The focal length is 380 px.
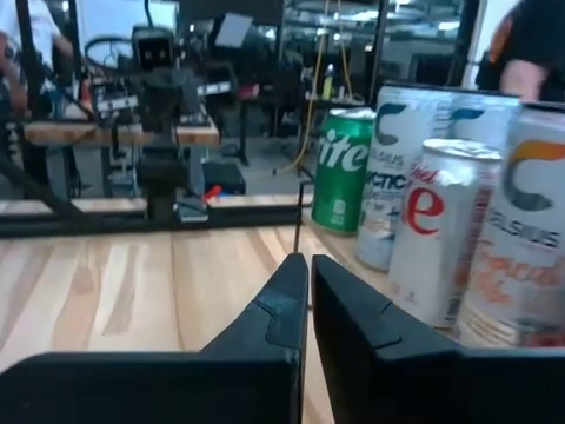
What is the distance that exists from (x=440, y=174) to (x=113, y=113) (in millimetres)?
418

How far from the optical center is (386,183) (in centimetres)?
31.0

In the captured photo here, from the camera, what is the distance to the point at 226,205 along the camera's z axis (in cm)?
86.2

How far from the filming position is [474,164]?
22.1cm

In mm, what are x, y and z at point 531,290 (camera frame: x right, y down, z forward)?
(118, 37, 182)

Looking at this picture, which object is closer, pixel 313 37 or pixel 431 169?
pixel 431 169

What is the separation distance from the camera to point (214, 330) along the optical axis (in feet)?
1.54

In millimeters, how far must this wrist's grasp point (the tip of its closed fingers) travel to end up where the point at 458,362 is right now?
73

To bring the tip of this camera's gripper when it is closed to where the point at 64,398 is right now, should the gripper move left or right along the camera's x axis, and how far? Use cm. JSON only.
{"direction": "left", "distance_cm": 3.0}

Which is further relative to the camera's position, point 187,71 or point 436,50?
point 436,50

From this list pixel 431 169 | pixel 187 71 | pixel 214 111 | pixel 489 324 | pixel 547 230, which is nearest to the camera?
pixel 547 230

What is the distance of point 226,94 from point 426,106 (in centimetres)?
32.1

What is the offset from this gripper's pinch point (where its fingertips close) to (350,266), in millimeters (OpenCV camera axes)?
(52, 32, 241)

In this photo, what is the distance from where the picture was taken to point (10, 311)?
47.3 centimetres

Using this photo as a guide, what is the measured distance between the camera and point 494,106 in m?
0.30

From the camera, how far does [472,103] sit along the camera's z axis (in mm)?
308

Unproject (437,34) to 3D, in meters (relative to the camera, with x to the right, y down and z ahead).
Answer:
(1.771, -2.029, 4.349)

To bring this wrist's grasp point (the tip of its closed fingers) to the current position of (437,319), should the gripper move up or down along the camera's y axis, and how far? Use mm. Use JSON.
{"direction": "down", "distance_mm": 54}

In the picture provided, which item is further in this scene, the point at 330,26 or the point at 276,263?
the point at 330,26

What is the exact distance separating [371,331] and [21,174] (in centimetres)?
73.3

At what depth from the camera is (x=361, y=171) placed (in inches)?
14.69

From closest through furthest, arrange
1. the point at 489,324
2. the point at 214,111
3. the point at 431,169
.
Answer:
the point at 489,324
the point at 431,169
the point at 214,111

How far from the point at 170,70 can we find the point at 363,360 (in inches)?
19.77

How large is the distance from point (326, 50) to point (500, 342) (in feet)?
14.97

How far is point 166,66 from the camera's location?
1.642ft

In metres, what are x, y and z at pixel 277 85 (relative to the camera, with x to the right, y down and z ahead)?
(-0.063, -1.459, 4.401)

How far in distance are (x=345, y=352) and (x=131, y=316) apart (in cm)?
47.0
